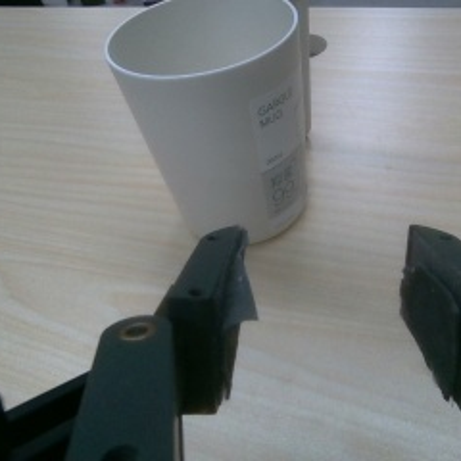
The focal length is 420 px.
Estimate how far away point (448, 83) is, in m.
0.30
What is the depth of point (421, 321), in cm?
9.0
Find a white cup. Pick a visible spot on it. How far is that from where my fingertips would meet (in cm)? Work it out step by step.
Where the fingertips would meet: pixel (320, 255), depth ≈ 11.2 cm
White cup: pixel (204, 60), depth ≈ 20.1 cm
Ahead = object depth - fingertip depth = 20.1 - 11.2 = 8.9 cm
Right of the fingertips ≈ -4.9 cm
Down from the fingertips ≈ -8.9 cm
Total distance = √(ahead² + right² + down²) = √(8.9² + (-4.9)² + (-8.9)²) = 13.5 cm
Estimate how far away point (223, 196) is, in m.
0.18
